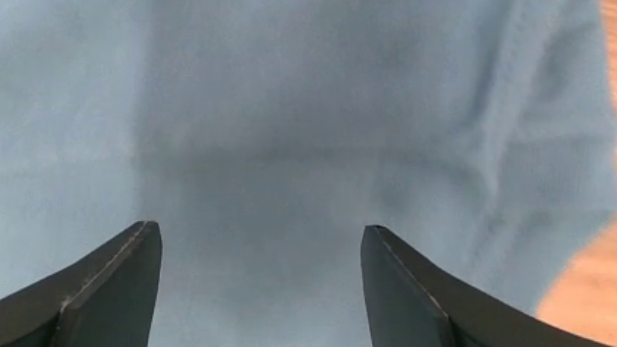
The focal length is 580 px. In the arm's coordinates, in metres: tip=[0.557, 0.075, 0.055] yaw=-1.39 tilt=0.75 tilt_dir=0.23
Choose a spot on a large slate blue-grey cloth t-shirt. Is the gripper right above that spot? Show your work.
Large slate blue-grey cloth t-shirt: pixel (273, 63)
Going straight down, the gripper lands at: (261, 221)
Gap right in the image ≈ 0.003 m
Gap up in the image ≈ 0.045 m
Image right, in the arm's axes = (cos(yaw), sin(yaw)) = (cos(-1.39), sin(-1.39)) = (0.180, -0.984)
Image up, in the arm's axes = (-sin(yaw), cos(yaw)) = (0.984, 0.180)
Move = gap right · image right + gap up · image up = 0.003 · (0.180, -0.984) + 0.045 · (0.984, 0.180) = (0.045, 0.005) m
Goal = tip + move = (0.557, 0.075) + (0.045, 0.005) = (0.602, 0.080) m
Distance to move = √(0.045² + 0.005²) = 0.045 m
Lined up (within 0.02 m)? 0.045 ≥ 0.02, so no
